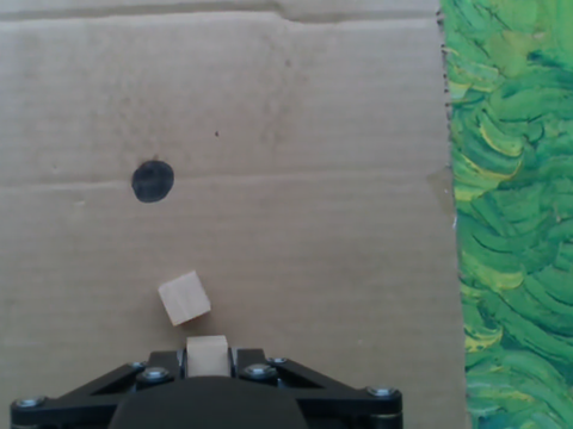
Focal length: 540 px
1. How broad is the block located at (x=182, y=292)?
2.0 centimetres
2. Calculate the distance from the block located at (x=182, y=292) to the cardboard located at (x=285, y=107).
10.9 centimetres
